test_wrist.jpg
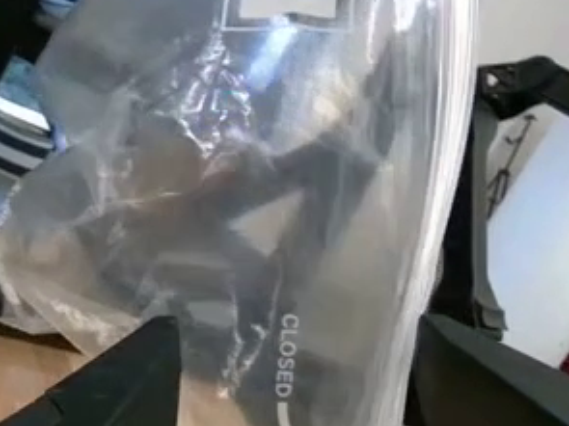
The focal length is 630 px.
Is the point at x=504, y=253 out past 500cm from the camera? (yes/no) no
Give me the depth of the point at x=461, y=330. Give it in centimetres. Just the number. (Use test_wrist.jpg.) 9.5
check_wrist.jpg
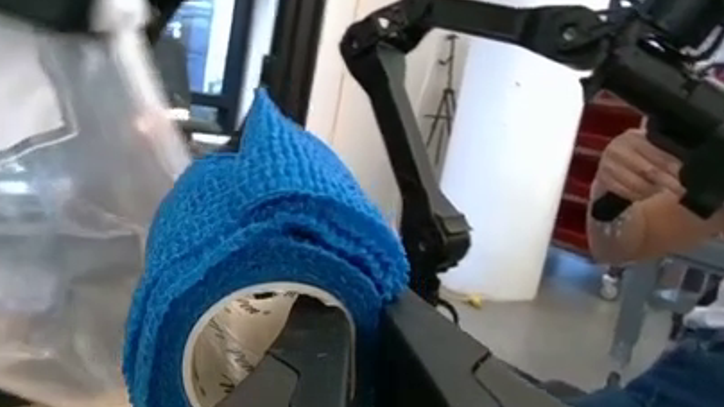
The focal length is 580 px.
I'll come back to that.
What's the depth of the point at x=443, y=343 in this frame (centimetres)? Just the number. 7.7
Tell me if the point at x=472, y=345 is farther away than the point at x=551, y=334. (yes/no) no
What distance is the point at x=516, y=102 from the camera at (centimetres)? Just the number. 307.0
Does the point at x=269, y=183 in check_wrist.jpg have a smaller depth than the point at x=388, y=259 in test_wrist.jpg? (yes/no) yes
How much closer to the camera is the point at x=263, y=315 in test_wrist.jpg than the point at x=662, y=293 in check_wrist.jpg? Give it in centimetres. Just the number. 239.6
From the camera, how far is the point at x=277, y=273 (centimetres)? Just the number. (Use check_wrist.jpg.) 9.3
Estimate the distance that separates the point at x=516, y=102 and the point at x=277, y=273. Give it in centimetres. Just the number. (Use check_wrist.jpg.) 312.5
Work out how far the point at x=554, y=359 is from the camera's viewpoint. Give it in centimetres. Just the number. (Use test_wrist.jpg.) 316.1
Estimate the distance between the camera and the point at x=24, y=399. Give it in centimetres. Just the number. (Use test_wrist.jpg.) 38.4
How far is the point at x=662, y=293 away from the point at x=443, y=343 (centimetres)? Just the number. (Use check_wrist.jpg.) 275.8
